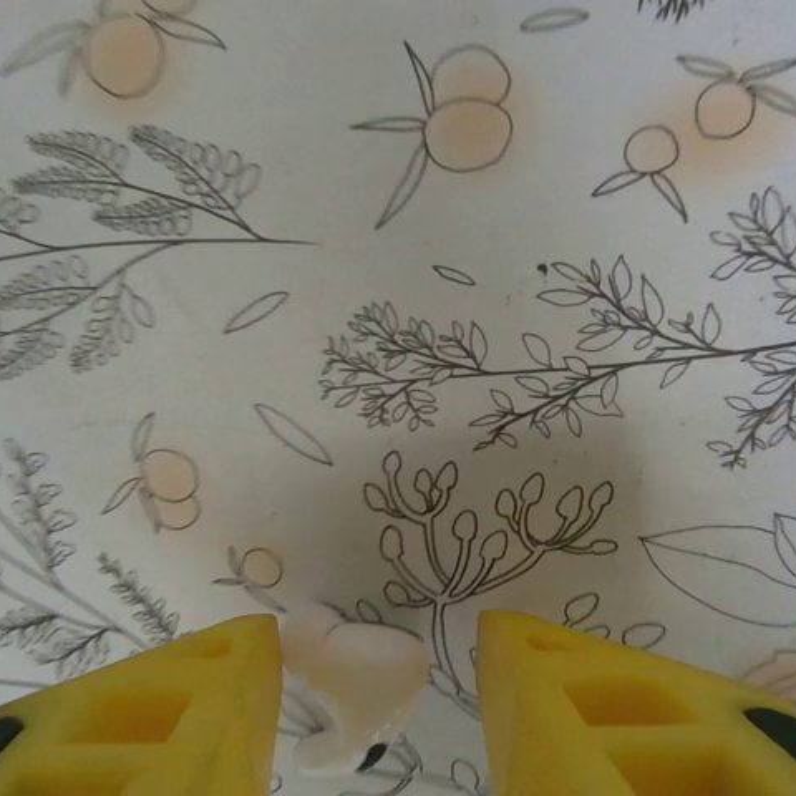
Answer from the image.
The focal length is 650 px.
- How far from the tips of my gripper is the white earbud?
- About 10 millimetres.
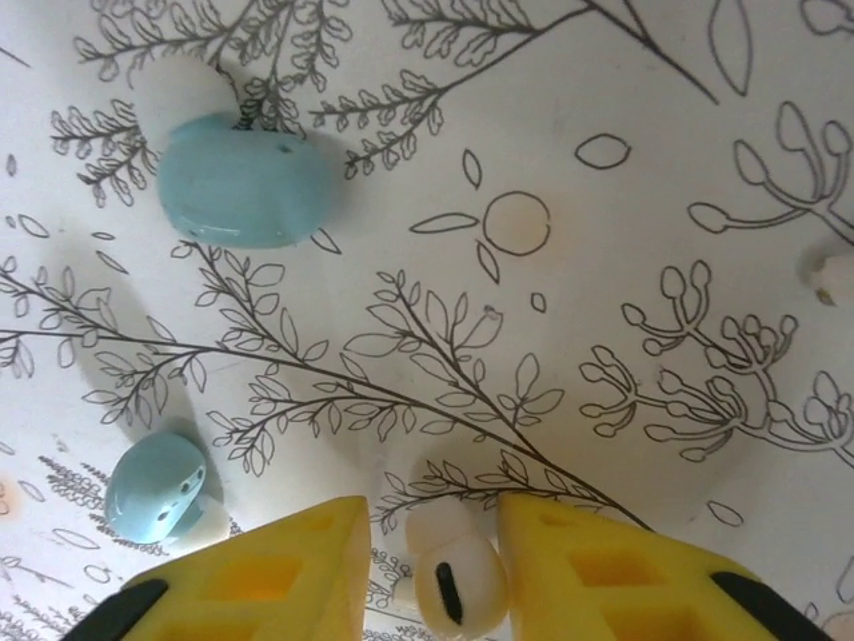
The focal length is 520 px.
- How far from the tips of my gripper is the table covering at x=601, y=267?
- About 53 millimetres.
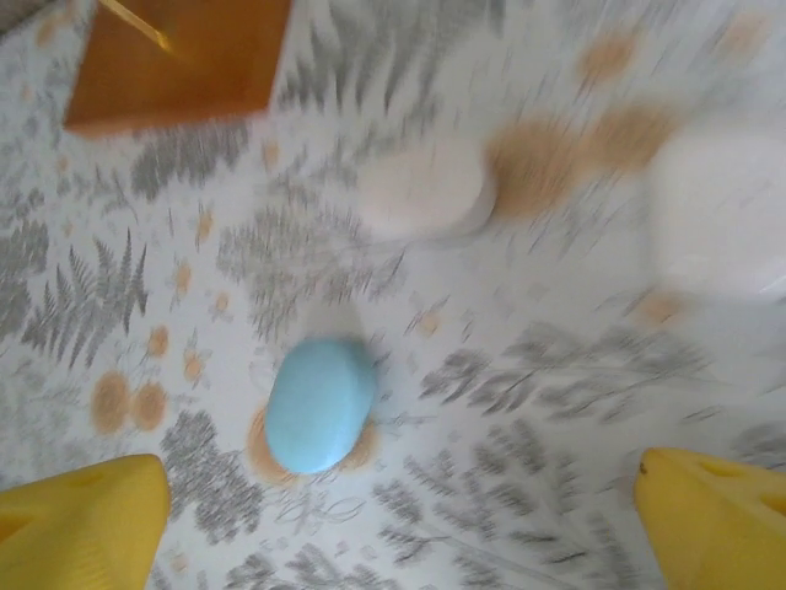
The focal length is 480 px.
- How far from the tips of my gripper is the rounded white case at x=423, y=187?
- About 131 millimetres.
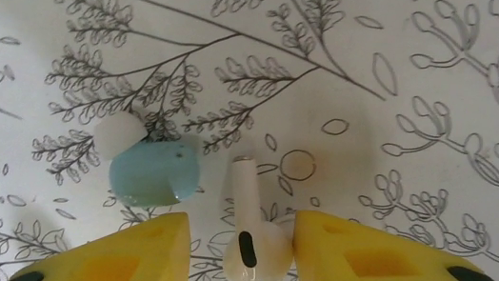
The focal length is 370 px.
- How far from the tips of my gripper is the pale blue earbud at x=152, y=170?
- About 28 millimetres.
